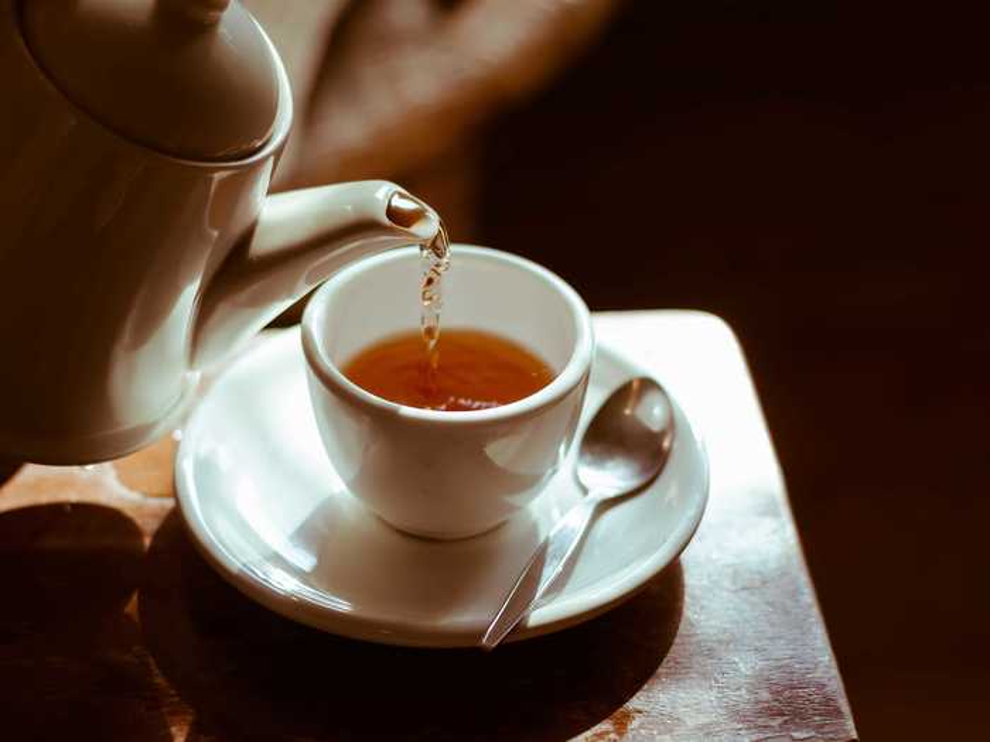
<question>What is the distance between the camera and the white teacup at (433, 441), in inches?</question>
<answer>17.6in</answer>
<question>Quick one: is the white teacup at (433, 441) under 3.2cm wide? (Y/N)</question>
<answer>N</answer>
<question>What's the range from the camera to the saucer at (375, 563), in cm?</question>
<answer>47.1cm</answer>
